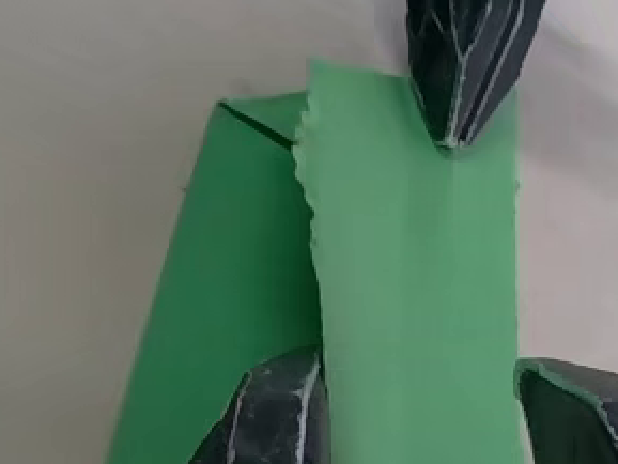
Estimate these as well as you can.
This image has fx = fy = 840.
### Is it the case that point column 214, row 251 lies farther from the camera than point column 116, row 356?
yes

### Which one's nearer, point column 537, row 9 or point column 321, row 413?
point column 321, row 413

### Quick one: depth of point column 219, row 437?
7.5 centimetres

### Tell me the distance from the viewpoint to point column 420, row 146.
17.7 centimetres

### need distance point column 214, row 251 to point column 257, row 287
0.9 centimetres

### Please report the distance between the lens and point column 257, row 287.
14.1 centimetres

